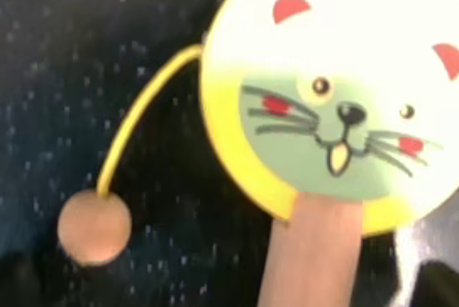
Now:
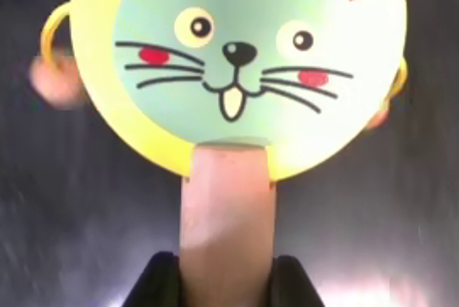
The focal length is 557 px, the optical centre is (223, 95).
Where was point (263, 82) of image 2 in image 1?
moved
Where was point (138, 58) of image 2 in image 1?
moved
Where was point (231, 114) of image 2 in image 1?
moved
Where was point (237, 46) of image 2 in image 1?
moved
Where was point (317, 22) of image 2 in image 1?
moved
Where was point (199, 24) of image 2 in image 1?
moved
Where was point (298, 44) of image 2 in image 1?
moved
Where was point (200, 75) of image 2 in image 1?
moved
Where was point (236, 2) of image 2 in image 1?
moved
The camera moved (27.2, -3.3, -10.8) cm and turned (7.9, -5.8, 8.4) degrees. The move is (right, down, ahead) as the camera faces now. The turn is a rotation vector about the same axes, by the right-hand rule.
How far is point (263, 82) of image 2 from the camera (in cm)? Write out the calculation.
In image 1: it moved, so can't triangulate
Depth by eye ≈ 9.9 cm
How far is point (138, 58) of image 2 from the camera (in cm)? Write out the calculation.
In image 1: it moved, so can't triangulate
Depth by eye ≈ 10.3 cm
